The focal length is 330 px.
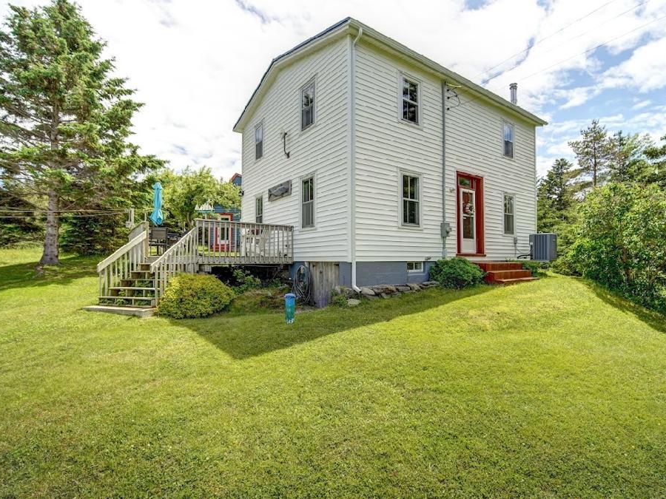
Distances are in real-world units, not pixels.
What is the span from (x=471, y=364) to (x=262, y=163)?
10.5 m

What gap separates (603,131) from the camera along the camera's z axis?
25559 millimetres

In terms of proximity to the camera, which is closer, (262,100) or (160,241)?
(160,241)

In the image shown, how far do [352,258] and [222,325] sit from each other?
322cm

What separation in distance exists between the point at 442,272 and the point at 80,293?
10.3 meters

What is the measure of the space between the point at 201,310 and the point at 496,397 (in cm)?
596

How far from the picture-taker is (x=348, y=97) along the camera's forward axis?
312 inches

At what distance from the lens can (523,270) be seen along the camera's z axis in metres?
10.2

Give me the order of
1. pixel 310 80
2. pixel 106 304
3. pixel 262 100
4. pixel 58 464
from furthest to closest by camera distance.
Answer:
pixel 262 100, pixel 310 80, pixel 106 304, pixel 58 464

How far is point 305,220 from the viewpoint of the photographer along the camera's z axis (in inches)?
380

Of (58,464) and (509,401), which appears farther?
(509,401)

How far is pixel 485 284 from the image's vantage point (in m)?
9.06

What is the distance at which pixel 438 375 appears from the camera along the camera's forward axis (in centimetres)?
388

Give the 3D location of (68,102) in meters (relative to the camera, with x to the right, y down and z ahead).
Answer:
(-10.16, -5.69, 13.17)

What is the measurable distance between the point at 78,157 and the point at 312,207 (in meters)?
9.94

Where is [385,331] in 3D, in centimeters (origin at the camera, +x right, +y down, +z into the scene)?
(91, 141, 556)

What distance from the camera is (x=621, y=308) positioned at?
24.0ft

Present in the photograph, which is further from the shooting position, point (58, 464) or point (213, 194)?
point (213, 194)

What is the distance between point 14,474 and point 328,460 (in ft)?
7.70

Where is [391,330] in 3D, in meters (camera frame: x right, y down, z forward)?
(1.04, 1.41, 5.63)

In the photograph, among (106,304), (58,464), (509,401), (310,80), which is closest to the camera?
(58,464)

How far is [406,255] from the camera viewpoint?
8.75m

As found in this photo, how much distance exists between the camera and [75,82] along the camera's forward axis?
13402 millimetres
